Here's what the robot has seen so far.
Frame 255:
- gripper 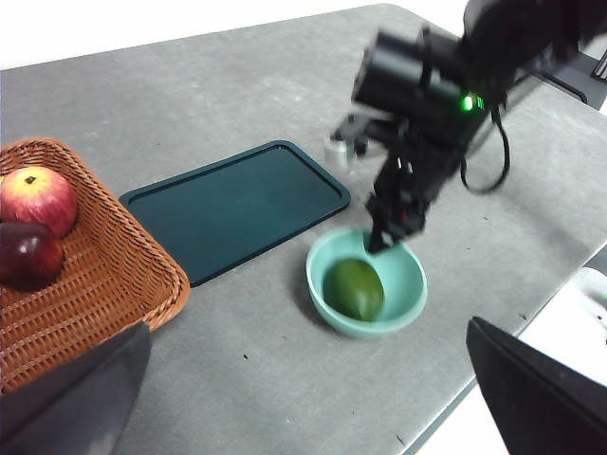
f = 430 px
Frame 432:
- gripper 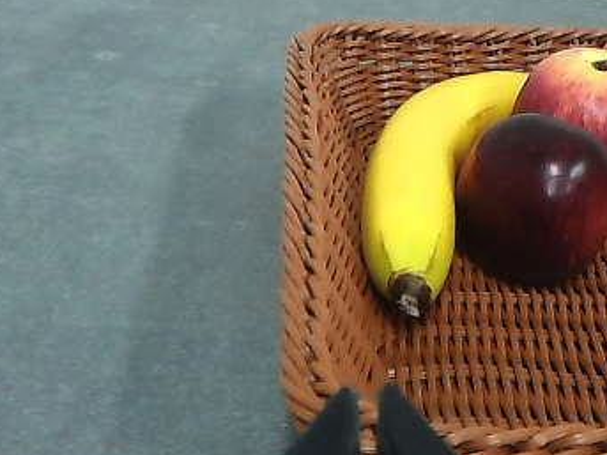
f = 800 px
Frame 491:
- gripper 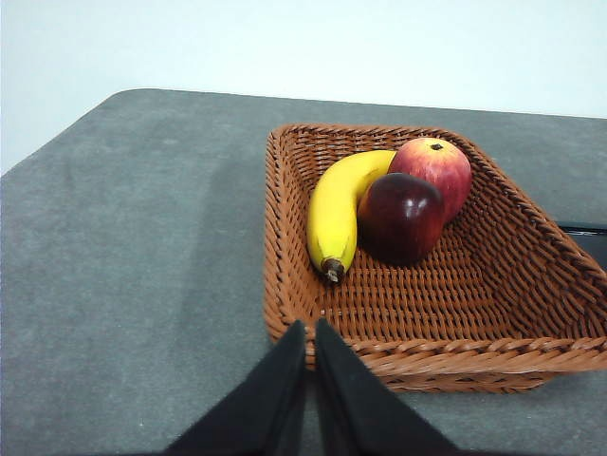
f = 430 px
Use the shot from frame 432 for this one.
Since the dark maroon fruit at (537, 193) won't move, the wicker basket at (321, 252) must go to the right in the image to meet it.
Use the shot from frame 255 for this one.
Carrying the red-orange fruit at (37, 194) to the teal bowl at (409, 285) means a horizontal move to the right in the frame.
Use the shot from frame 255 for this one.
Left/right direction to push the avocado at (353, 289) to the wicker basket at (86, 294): left.
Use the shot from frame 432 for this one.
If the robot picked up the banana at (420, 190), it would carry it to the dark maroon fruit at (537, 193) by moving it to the right in the frame.
